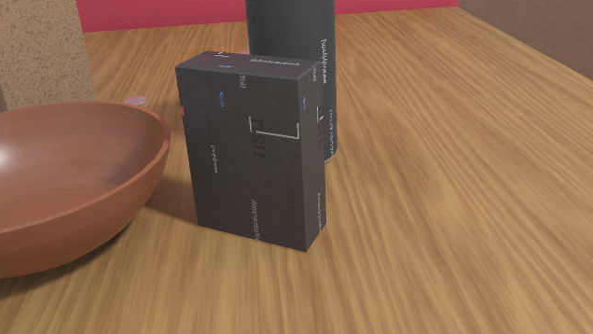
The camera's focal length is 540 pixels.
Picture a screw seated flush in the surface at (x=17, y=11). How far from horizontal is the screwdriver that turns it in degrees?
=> about 0 deg
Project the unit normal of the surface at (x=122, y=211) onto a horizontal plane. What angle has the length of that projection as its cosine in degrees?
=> about 26 deg
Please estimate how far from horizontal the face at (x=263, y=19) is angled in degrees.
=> about 90 deg
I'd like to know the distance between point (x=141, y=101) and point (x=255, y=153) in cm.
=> about 24.2 centimeters
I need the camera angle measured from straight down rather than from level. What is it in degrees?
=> about 62 deg
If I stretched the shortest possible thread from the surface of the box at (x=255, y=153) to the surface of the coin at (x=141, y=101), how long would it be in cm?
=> about 18.5 centimeters
